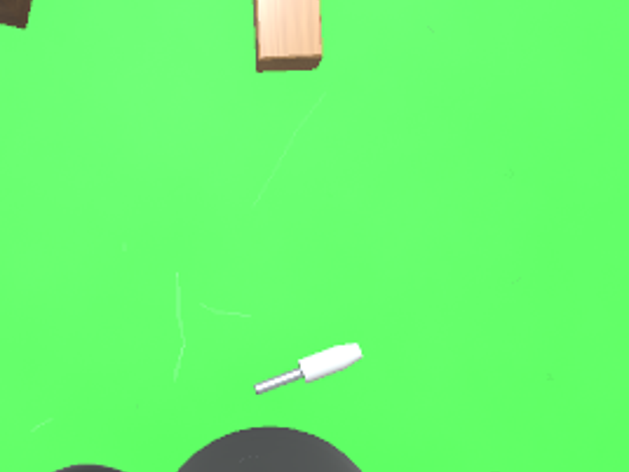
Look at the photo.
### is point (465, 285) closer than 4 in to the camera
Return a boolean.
false

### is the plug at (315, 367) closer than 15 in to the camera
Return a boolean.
true

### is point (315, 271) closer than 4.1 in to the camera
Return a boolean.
false

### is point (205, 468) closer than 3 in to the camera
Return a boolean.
false

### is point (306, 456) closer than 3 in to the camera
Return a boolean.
false

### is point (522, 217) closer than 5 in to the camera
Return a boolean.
false

